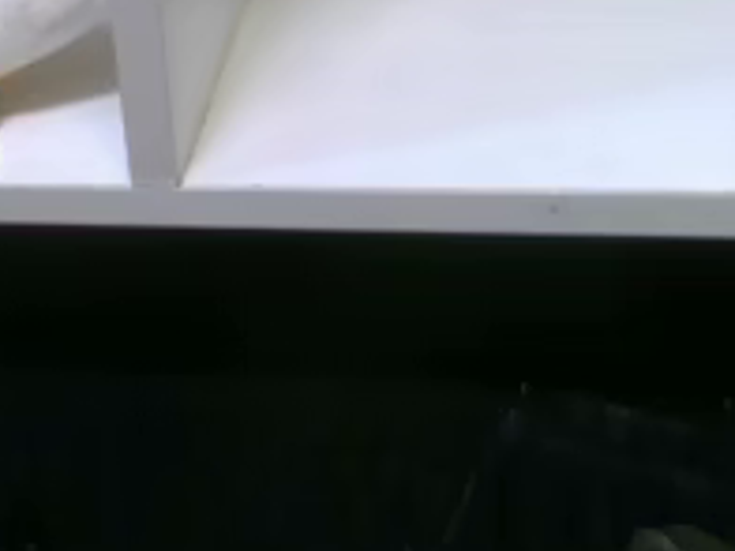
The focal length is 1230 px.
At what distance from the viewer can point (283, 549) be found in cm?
34.0

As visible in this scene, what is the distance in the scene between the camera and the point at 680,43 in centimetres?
39.3

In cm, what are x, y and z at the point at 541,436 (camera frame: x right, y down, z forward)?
(4.7, 4.5, 38.0)

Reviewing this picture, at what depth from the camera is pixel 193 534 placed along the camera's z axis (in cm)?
34.3

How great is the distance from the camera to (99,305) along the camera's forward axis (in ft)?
1.418

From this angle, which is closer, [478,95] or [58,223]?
[58,223]

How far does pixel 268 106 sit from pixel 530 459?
123 mm

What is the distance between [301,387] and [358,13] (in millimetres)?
126

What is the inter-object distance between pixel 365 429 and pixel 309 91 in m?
0.101

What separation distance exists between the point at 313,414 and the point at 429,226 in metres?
0.088

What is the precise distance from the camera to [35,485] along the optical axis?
356 millimetres

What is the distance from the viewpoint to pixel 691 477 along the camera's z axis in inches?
14.46

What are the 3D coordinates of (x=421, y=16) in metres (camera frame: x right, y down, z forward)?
(0.017, -0.085, 0.413)

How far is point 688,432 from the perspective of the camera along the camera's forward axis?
15.06 inches

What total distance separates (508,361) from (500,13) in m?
0.112

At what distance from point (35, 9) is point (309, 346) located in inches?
5.78

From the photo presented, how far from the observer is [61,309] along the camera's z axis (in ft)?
1.410

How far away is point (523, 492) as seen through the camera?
0.361 m

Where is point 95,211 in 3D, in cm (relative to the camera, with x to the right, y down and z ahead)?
(-7.3, -1.7, 32.6)
